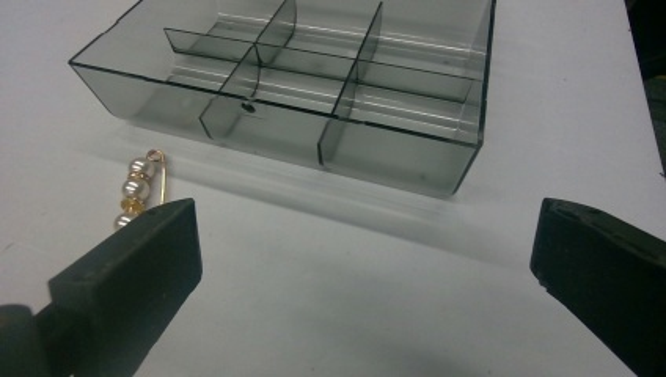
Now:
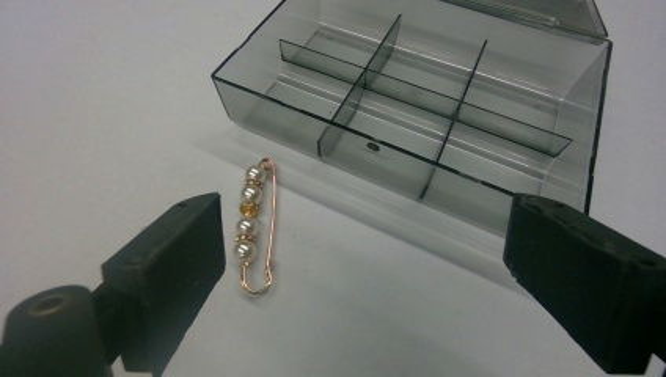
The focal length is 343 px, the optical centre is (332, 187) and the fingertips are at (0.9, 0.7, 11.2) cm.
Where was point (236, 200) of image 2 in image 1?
[120, 198]
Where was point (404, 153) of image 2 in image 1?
[292, 109]
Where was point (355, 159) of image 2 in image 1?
[255, 136]
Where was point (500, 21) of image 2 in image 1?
out of view
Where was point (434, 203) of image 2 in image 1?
[338, 167]
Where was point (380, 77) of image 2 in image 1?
[276, 51]
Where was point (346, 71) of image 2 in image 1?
[238, 51]
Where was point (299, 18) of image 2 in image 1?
[189, 7]
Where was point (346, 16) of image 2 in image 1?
[249, 6]
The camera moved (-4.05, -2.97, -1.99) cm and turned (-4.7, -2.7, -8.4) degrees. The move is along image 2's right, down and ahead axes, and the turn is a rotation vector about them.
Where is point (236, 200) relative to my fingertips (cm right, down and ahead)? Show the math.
Same point in image 1: (120, 198)
Lens distortion: small
With the camera's turn undone = (120, 198) rotated by (4.7, 2.7, 8.4) degrees = (143, 141)
Parallax in x = 143 - 236 = -93 px
Pixels from centre = 143 - 332 = -189 px
Depth = (focal length * move right - pixels from centre * move ahead) / parallax = (343 * (-4.05) - (-189) * (-1.99)) / (-93) = (-1389.15 - 376.11) / (-93) = -1765.26 / (-93) = 19.0 cm
Right of the camera = (x - centre x) * depth / focal length = (236 - 332) * 19.0 / 343 = -5.3 cm
Down from the camera = (y - centre y) * depth / focal length = (200 - 187) * 19.0 / 343 = 0.7 cm
Offset = (right, down, depth) - fingertips = (-5.3, 0.7, 19.0) - (0.9, 0.7, 11.2) = (-6.2, 0.0, 7.8) cm
Between the fingers? no
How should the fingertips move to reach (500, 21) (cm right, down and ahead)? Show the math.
Same point in image 1: out of view, so can't triangulate
Depth by eye: about 20.4 cm
Right of the camera: about 10.1 cm
Down from the camera: about -10.0 cm
Offset = (right, down, depth) - fingertips = (10.1, -10.0, 20.4) - (0.9, 0.7, 11.2) = (9.2, -10.7, 9.2) cm
Between the fingers? no
